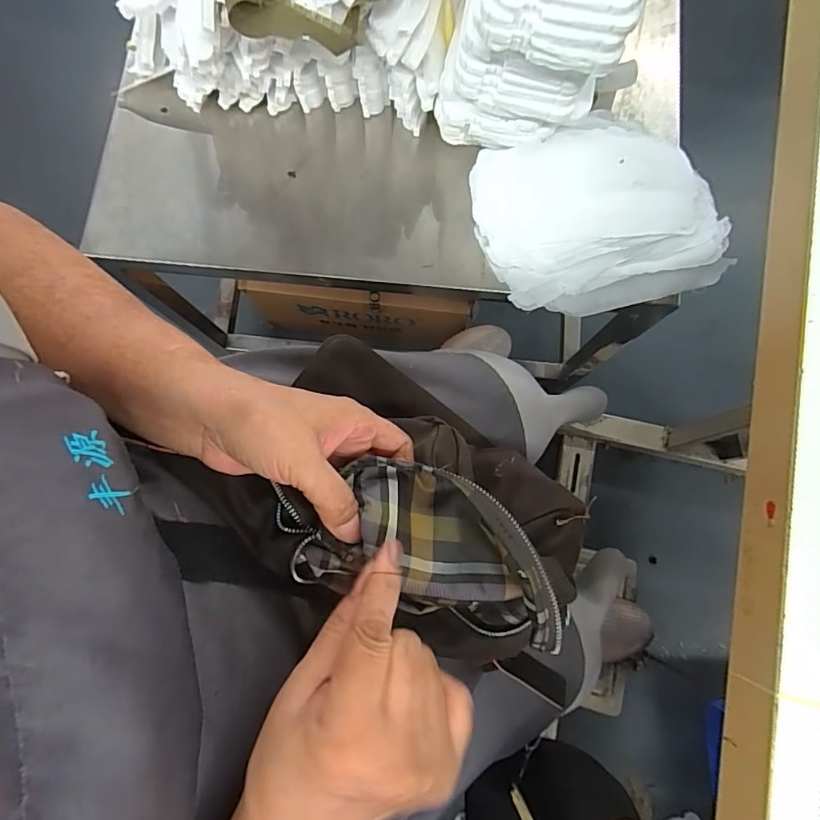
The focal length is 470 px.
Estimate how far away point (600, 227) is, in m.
0.508
